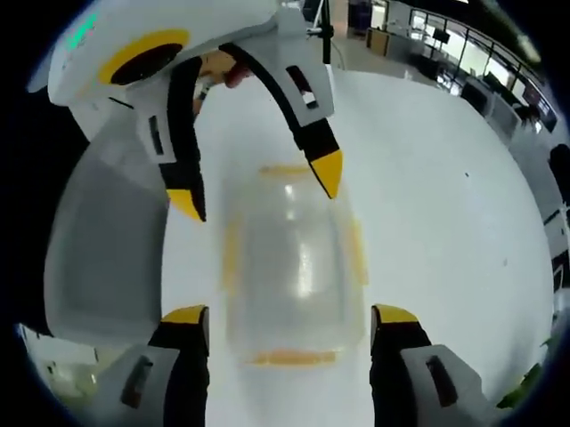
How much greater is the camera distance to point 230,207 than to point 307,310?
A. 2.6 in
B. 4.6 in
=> A
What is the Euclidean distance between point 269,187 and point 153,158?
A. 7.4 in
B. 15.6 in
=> A
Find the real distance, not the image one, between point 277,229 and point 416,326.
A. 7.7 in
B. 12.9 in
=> A
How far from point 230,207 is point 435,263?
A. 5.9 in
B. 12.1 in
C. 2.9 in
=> B
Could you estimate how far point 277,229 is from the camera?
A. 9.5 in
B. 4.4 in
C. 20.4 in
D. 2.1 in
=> A
